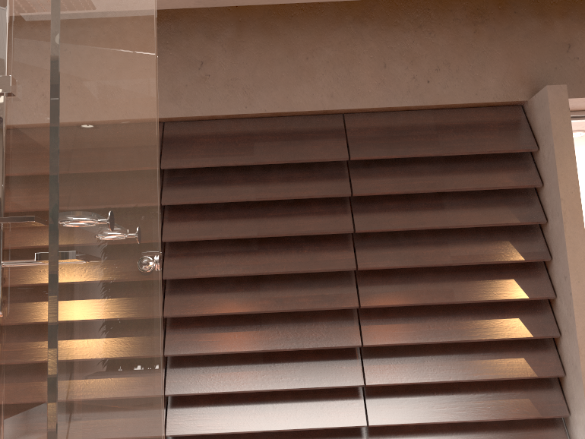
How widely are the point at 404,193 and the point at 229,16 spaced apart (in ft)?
4.45

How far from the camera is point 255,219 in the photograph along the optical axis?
3481 mm

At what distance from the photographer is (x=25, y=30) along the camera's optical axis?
1.96 metres

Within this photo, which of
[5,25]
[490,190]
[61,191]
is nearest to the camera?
[61,191]

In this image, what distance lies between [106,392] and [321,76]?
2659 millimetres

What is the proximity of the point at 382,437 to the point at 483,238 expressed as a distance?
1.12 metres

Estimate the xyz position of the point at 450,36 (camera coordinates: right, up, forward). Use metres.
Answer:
(0.86, 1.00, 3.66)

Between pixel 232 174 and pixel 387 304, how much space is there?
1.04m

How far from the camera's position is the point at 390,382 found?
11.0ft

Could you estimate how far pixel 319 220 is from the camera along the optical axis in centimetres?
347

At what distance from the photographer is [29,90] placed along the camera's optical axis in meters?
1.93

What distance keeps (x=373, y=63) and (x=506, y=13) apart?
2.59 feet

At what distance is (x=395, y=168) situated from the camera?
356 centimetres

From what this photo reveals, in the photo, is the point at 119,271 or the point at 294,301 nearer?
the point at 119,271

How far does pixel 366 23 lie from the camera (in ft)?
12.0

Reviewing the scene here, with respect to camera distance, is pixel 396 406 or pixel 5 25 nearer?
pixel 5 25

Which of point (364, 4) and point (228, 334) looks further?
point (364, 4)

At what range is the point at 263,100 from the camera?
11.8 feet

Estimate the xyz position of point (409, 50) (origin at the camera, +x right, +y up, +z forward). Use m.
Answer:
(0.64, 0.92, 3.64)

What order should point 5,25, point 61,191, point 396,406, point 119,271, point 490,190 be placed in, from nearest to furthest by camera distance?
point 61,191, point 119,271, point 5,25, point 396,406, point 490,190

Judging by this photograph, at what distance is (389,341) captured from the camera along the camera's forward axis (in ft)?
11.1

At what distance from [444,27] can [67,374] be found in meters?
3.17

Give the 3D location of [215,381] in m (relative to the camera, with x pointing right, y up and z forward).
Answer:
(-0.38, -0.80, 3.35)
